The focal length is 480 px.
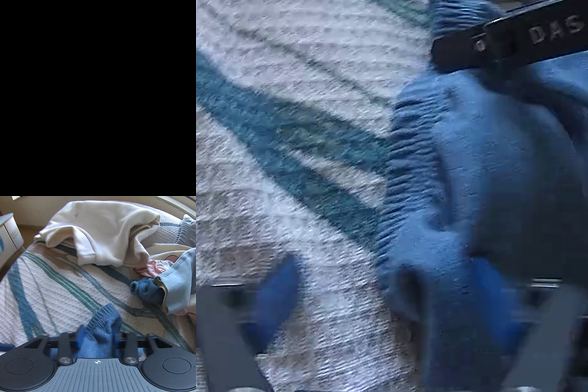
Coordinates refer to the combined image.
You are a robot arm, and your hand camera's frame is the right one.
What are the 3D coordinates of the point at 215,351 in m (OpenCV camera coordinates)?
(-0.030, 0.027, 0.076)

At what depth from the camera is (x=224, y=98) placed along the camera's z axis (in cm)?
17.8

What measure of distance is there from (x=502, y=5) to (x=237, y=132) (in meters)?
0.220

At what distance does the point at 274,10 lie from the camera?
0.694 ft

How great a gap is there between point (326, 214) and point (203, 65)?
0.078 meters

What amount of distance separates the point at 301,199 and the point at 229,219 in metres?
0.033

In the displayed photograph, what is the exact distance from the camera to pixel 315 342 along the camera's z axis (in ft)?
0.538

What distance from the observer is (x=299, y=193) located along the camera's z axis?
7.28 inches

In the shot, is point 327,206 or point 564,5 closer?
point 564,5

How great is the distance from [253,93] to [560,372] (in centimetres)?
16.4

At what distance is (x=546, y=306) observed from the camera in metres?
0.092

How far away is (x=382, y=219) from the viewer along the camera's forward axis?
190mm

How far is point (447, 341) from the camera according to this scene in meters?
0.157

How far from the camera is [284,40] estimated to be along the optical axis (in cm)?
20.7

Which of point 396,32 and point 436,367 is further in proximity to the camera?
point 396,32

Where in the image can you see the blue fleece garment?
(514, 182)

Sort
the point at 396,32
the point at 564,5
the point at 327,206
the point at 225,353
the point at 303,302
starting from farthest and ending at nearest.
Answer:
the point at 396,32
the point at 327,206
the point at 303,302
the point at 564,5
the point at 225,353

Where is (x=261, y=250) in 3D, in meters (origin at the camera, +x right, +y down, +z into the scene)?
(-0.046, 0.020, 0.165)
